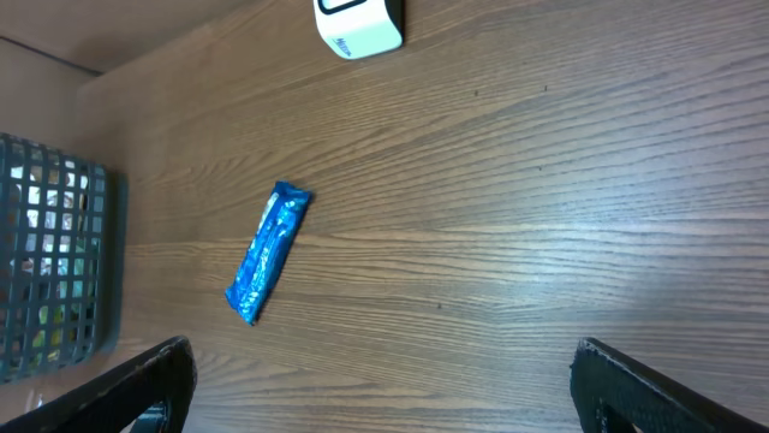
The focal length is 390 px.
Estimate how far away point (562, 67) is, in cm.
35.9
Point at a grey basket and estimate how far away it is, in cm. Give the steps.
Location: (63, 196)
Edge pixels: (63, 153), (63, 366)
Size in pixels = 366 - 153 = 213 px
True size ~ 34.1 cm
Distance from the camera = focal length * true size / size in pixels = 390 * 34.1 / 213 = 62.4 cm
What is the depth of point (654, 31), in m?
0.325
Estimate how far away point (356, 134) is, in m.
0.472
